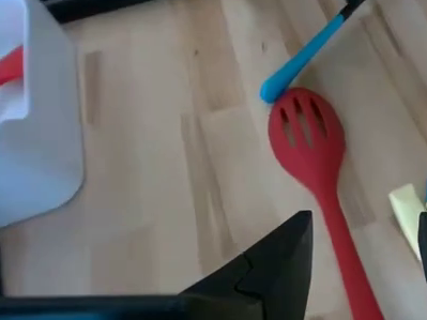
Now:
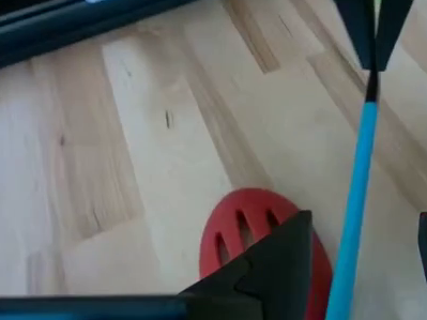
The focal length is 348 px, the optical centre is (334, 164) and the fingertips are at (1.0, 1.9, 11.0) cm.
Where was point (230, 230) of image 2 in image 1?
[290, 109]
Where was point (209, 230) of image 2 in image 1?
[276, 105]
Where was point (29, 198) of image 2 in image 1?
[178, 84]
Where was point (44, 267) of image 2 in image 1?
[191, 124]
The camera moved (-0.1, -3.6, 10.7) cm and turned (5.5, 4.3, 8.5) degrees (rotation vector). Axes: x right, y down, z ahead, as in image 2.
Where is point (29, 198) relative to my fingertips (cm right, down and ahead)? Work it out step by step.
In image 1: (178, 84)
Lens distortion: small
Corrected for the turn = (178, 84) rotated by (-5.5, -4.3, -8.5) degrees = (140, 142)
Shift in x = 140 − 29 = 111 px
Pixels from centre = 140 − 334 = -194 px
Depth = (focal length × move right − pixels from centre × move ahead) / shift = (348 × (-0.1) − (-194) × 10.7) / 111 = (-34.8 − (-2075.8)) / 111 = 2041 / 111 = 18.4 cm
Right of the camera ≈ -16.4 cm
Down from the camera ≈ 1.8 cm
Offset = (right, down, depth) − fingertips = (-16.4, 1.8, 18.4) − (1.0, 1.9, 11.0) = (-17.4, -0.1, 7.4) cm
Is that point where the fingertips would close? no
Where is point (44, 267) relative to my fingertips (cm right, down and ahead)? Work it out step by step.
In image 1: (191, 124)
Lens distortion: small
Corrected for the turn = (191, 124) rotated by (-5.5, -4.3, -8.5) degrees = (158, 181)
Shift in x = 158 − 44 = 114 px
Pixels from centre = 158 − 334 = -176 px
Depth = (focal length × move right − pixels from centre × move ahead) / shift = (348 × (-0.1) − (-176) × 10.7) / 114 = (-34.8 − (-1883.2)) / 114 = 1848.4 / 114 = 16.2 cm
Right of the camera ≈ -13.7 cm
Down from the camera ≈ 4.8 cm
Offset = (right, down, depth) − fingertips = (-13.7, 4.8, 16.2) − (1.0, 1.9, 11.0) = (-14.7, 2.9, 5.2) cm
Is that point where the fingertips would close? no
